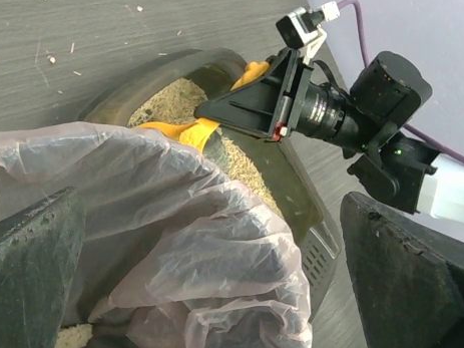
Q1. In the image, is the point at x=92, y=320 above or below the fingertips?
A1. below

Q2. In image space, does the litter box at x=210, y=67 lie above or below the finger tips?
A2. above

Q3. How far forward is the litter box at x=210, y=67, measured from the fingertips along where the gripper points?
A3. about 12.4 in

